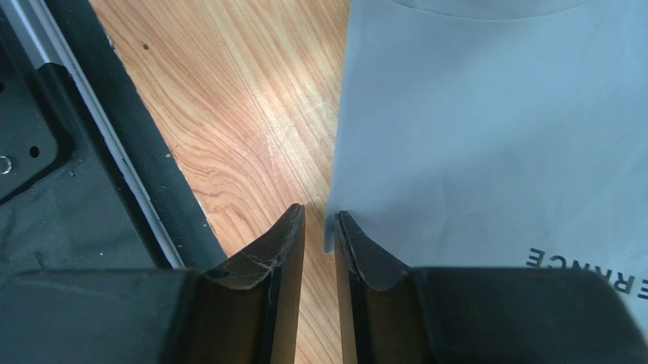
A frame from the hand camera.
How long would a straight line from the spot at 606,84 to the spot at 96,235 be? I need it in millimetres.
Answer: ~253 millimeters.
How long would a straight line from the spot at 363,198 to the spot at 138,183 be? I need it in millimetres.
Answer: ~133 millimeters.
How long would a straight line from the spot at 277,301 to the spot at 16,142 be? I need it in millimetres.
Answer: ~189 millimeters.
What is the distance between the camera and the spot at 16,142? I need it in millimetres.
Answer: ~175 millimeters.
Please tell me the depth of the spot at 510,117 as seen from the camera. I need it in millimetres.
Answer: ~137 millimeters.
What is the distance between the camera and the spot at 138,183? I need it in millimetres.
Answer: ~191 millimeters.
